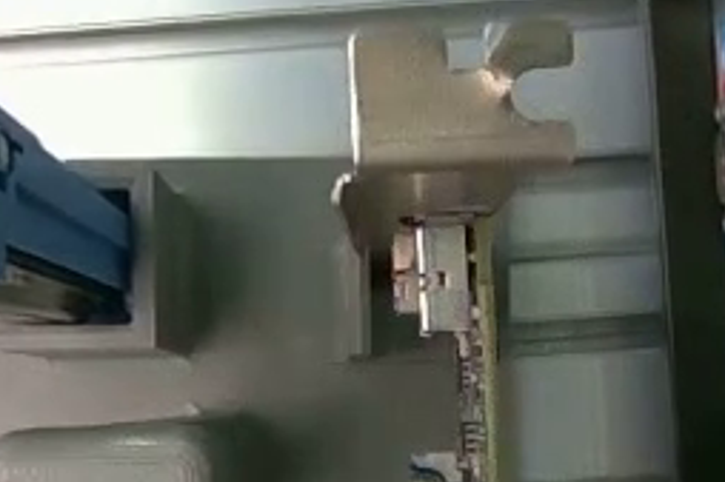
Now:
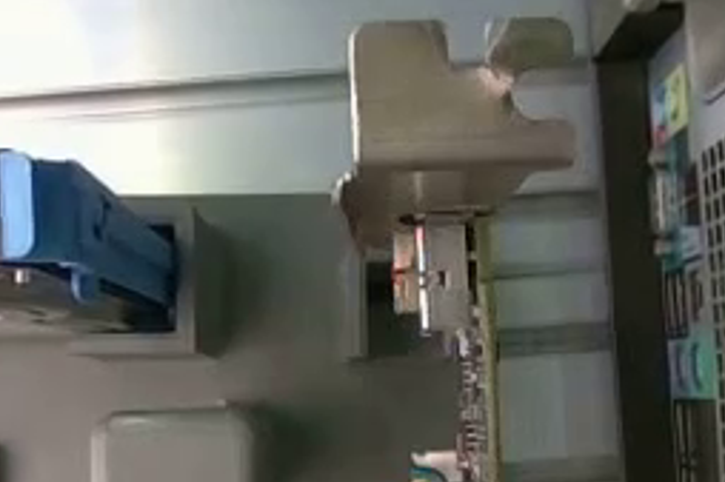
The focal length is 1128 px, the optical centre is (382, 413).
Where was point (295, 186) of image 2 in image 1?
[283, 150]
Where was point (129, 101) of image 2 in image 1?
[83, 46]
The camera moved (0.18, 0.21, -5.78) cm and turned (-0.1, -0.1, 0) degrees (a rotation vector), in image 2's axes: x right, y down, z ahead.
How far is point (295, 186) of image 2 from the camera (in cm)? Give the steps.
Match in image 1: (283, 150)
Lens distortion: small
Without the rotation = (283, 150) rotated by (0.1, 0.1, 0) degrees = (285, 148)
Disparity in y = 148 − 186 = -38 px
Pixels from centre = 148 − 413 = -265 px
Depth = (focal length × move down − pixels from centre × move ahead) / disparity = (1128 × 0.21 − (-265) × (-5.78)) / (-38) = (236.88 − 1531.7) / (-38) = -1294.82 / (-38) = 34.1 cm
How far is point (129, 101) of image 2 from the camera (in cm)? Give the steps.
Match in image 1: (83, 46)
Lens distortion: small
Without the rotation = (83, 46) rotated by (0.1, 0.1, 0) degrees = (85, 44)
Disparity in y = 44 − 101 = -57 px
Pixels from centre = 44 − 413 = -369 px
Depth = (focal length × move down − pixels from centre × move ahead) / disparity = (1128 × 0.21 − (-369) × (-5.78)) / (-57) = (236.88 − 2132.82) / (-57) = -1895.94 / (-57) = 33.3 cm
